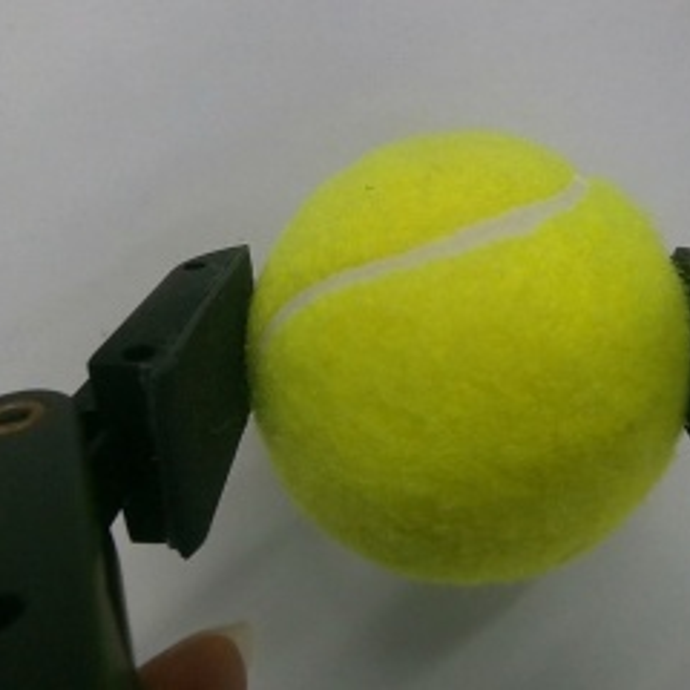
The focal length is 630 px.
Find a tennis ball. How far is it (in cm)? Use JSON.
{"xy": [467, 346], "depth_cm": 7.7}
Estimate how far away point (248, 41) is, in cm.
16.0
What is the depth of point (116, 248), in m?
0.15
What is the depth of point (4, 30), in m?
0.16
